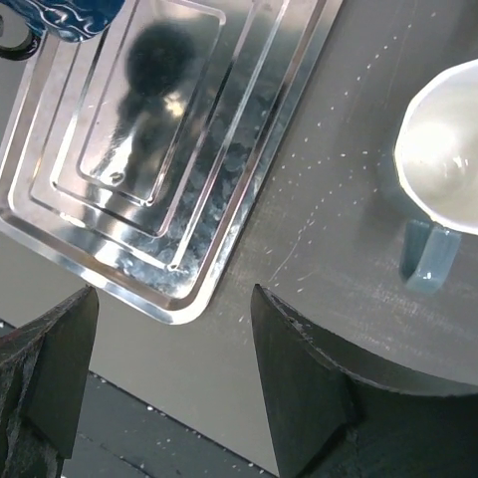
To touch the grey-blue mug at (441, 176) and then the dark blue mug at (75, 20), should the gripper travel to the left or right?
Left.
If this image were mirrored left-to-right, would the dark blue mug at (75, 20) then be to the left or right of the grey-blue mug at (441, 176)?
Right.
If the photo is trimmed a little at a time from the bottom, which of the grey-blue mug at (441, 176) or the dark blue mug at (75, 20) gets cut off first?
The grey-blue mug.
